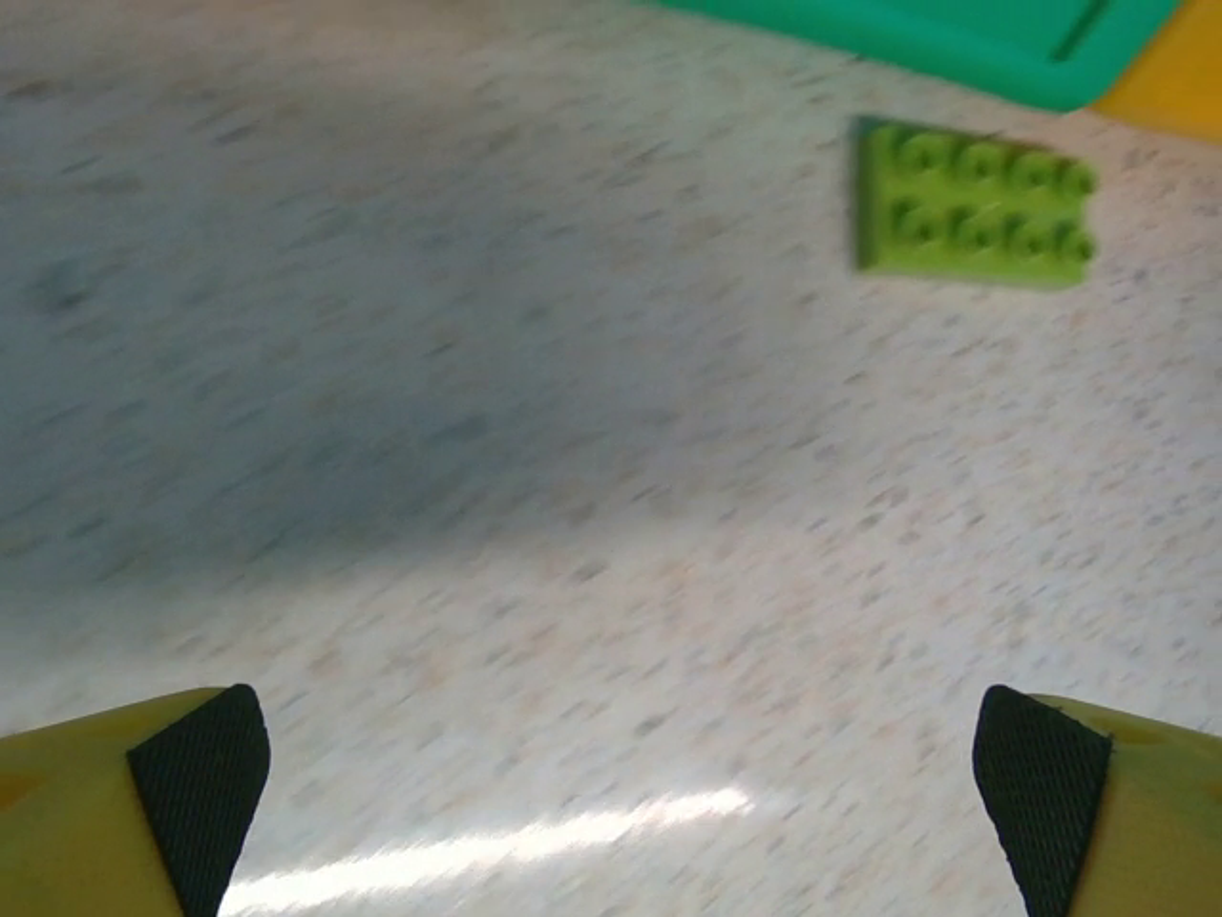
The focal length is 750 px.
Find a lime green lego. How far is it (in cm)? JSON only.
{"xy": [957, 205], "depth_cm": 17.0}
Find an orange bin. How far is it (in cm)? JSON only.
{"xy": [1169, 90], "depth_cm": 15.4}
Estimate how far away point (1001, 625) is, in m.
0.19
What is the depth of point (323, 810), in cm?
13.9
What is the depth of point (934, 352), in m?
0.18
